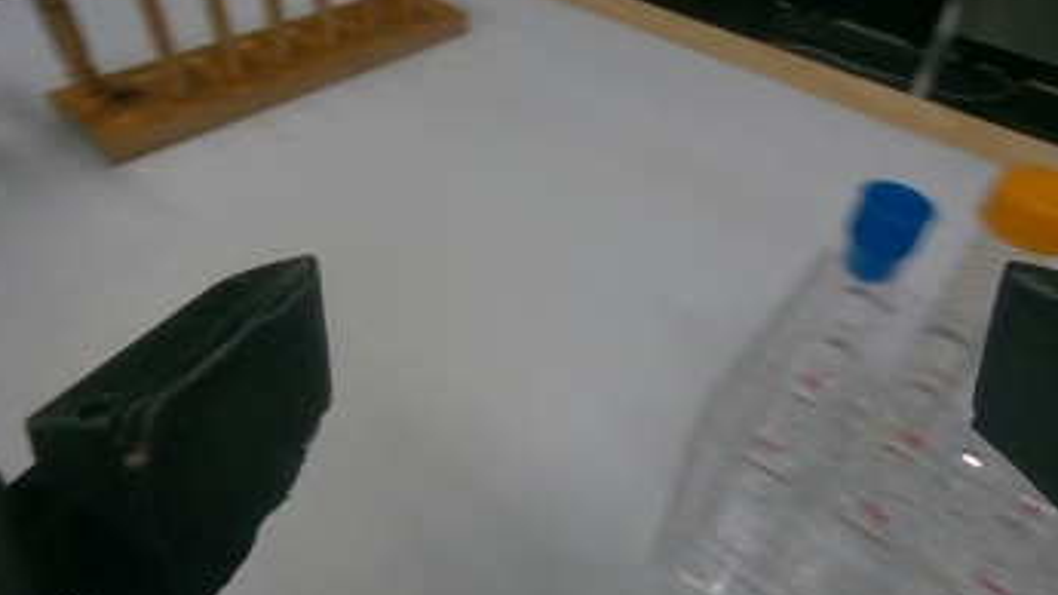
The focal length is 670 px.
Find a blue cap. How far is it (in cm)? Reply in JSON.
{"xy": [890, 216], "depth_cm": 14.0}
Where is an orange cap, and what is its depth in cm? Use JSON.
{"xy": [1041, 207], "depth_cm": 13.9}
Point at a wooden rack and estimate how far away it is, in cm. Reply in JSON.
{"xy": [145, 105], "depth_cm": 34.1}
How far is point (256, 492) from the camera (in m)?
0.07
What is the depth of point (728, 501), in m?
0.17
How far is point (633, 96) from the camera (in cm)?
41.5
